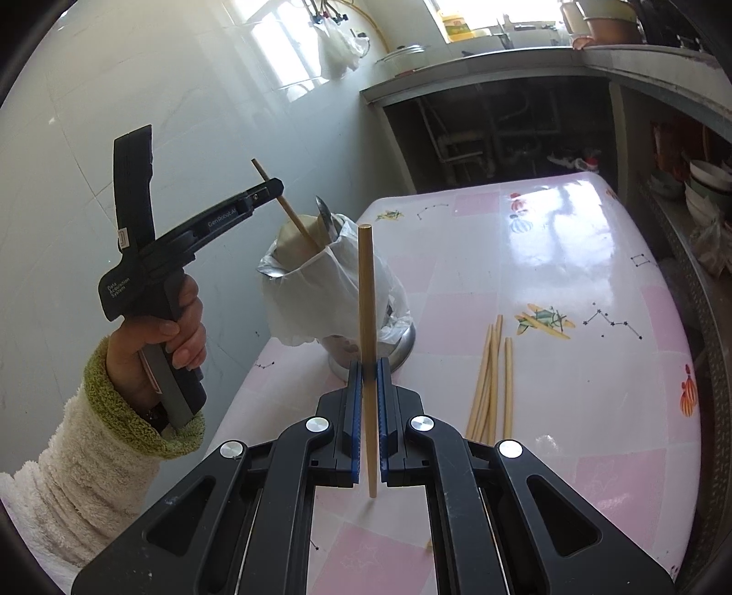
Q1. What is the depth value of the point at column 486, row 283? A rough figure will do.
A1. About 0.35 metres.

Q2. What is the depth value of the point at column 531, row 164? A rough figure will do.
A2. About 1.17 metres.

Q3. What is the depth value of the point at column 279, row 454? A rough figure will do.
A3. About 0.06 metres.

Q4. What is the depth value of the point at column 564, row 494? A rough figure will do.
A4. About 0.05 metres.

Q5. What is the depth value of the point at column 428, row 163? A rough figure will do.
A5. About 1.43 metres.

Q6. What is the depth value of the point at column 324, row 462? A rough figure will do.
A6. About 0.07 metres.

